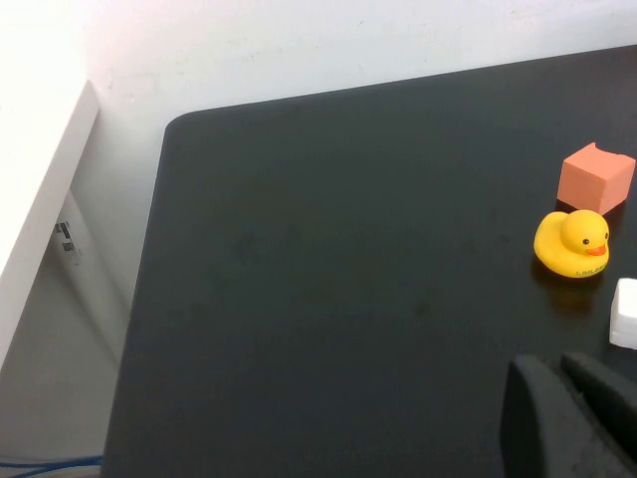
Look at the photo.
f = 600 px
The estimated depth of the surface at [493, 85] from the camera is 0.657 metres.
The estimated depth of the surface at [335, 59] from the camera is 0.674 metres.
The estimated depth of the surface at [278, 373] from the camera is 0.390 metres.
